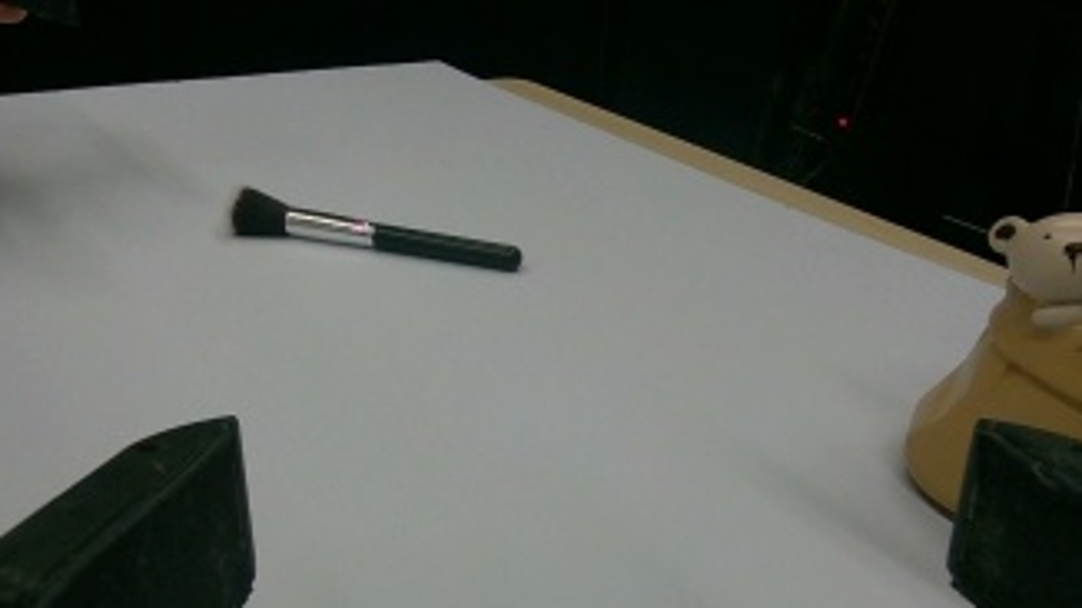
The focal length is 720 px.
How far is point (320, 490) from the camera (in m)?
0.23
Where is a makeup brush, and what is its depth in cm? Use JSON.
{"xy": [260, 217], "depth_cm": 35.6}
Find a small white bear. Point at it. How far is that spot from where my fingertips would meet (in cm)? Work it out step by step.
Where the fingertips would meet: pixel (593, 439), depth ≈ 11.2 cm
Small white bear: pixel (1073, 250), depth ≈ 18.6 cm
Forward = object depth − fingertip depth = 18.6 − 11.2 = 7.4 cm
Right of the fingertips ≈ 13.1 cm
Down from the fingertips ≈ -4.5 cm
Distance = √(forward² + right² + down²) = √(7.4² + 13.1² + (-4.5)²) = 15.7 cm
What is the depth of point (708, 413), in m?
0.28
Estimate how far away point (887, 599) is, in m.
0.21
